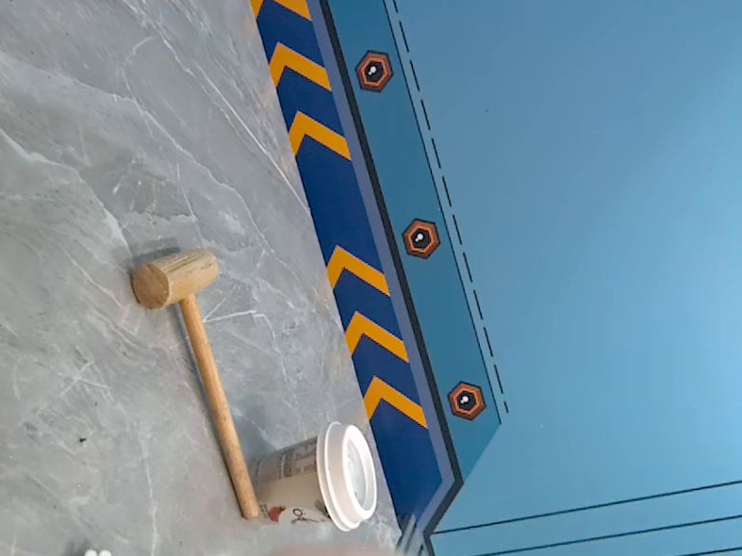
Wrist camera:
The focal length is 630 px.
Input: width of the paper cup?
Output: 8.7 cm
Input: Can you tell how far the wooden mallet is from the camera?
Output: 38.8 cm
